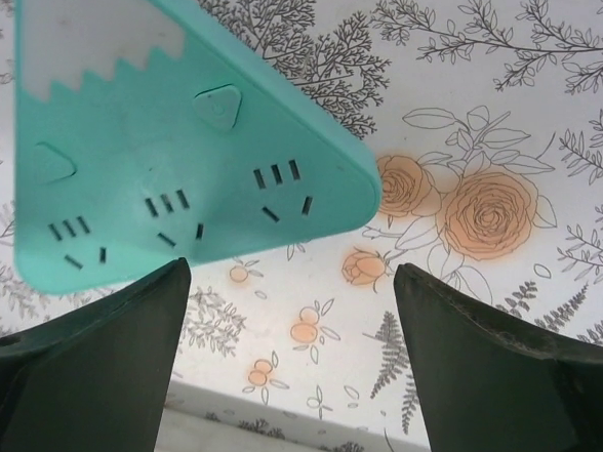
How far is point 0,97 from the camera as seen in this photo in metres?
0.17

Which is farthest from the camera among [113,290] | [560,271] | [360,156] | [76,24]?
[113,290]

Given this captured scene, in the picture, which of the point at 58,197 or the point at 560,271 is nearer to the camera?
the point at 58,197

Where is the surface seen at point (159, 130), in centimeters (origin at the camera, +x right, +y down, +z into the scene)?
(-4.6, -3.1, 12.9)

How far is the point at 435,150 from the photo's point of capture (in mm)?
166

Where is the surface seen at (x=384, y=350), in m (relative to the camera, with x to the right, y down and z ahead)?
(0.040, 0.060, 0.197)

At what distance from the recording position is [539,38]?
0.491 ft

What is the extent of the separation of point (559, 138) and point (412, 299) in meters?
0.10

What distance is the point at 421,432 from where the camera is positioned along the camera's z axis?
21.0cm

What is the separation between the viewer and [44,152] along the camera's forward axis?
0.14m

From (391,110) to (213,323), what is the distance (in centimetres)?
13.0

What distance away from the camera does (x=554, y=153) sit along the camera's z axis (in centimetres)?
16.2

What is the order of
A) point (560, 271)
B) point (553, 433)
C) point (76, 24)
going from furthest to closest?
point (560, 271)
point (76, 24)
point (553, 433)

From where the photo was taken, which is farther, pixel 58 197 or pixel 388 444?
pixel 388 444

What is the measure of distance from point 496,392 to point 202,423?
0.591ft

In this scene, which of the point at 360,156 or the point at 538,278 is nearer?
the point at 360,156

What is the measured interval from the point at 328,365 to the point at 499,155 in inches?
4.92

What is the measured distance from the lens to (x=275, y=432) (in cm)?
21.8

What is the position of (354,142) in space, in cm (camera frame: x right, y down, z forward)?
(2.0, -3.2, 15.4)

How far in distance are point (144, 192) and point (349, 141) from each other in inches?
2.99

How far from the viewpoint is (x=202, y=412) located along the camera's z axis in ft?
0.72

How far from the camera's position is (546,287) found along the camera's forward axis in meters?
0.18

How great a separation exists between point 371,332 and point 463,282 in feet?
0.16
